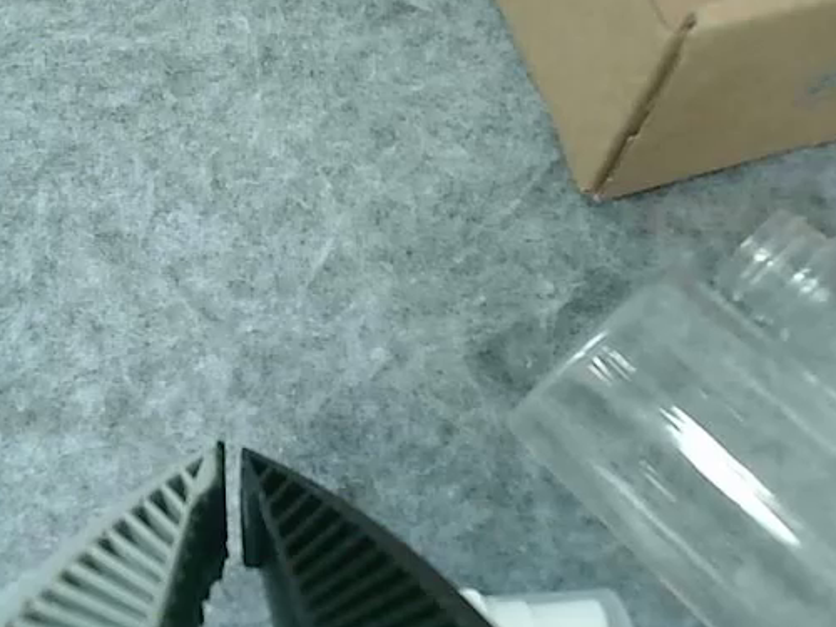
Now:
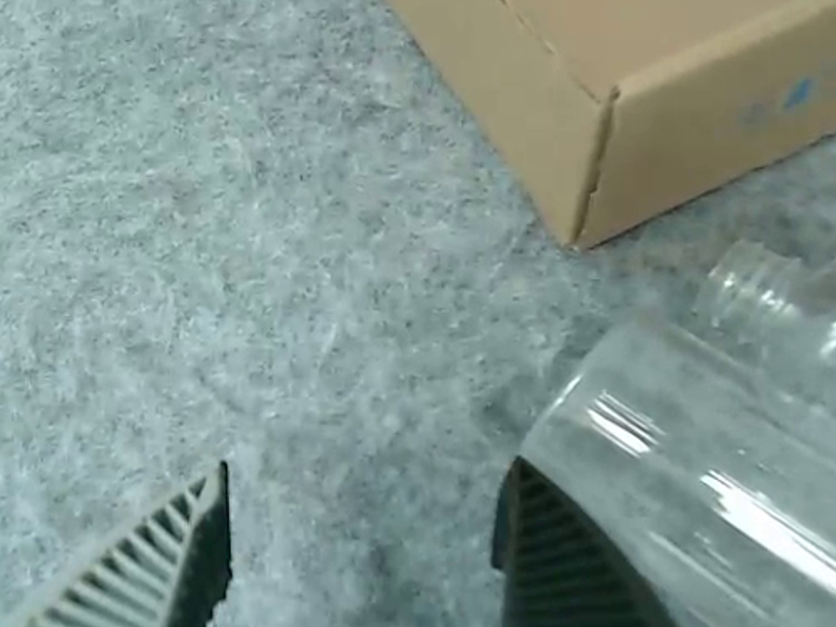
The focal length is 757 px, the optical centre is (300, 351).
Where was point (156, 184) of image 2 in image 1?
[147, 55]
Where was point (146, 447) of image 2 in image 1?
[105, 346]
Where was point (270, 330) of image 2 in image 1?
[257, 236]
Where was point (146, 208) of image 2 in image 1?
[133, 80]
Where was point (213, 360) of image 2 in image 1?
[190, 261]
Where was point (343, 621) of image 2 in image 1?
hidden
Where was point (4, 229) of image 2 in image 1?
out of view
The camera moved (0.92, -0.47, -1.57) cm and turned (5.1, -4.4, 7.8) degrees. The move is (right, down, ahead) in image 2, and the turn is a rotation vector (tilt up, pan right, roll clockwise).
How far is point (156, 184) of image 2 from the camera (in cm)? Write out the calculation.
Match in image 1: (147, 55)
Lens distortion: small
With the camera's turn undone = (147, 55) rotated by (-5.1, 4.4, -7.8) degrees = (178, 152)
Disparity in y = 152 - 184 = -32 px
Pixels from centre = 152 - 351 = -199 px
Depth = (focal length * move down - pixels from centre * move ahead) / disparity = (757 * (-0.47) - (-199) * (-1.57)) / (-32) = (-355.79 - 312.43) / (-32) = -668.22 / (-32) = 20.9 cm
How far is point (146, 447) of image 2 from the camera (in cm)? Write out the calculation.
Match in image 1: (105, 346)
Lens distortion: small
With the camera's turn undone = (105, 346) rotated by (-5.1, 4.4, -7.8) degrees = (171, 435)
Disparity in x = 171 - 146 = 25 px
Pixels from centre = 171 - 300 = -129 px
Depth = (focal length * move right - pixels from centre * move ahead) / disparity = (757 * 0.92 - (-129) * (-1.57)) / 25 = (696.44 - 202.53) / 25 = 493.91 / 25 = 19.8 cm
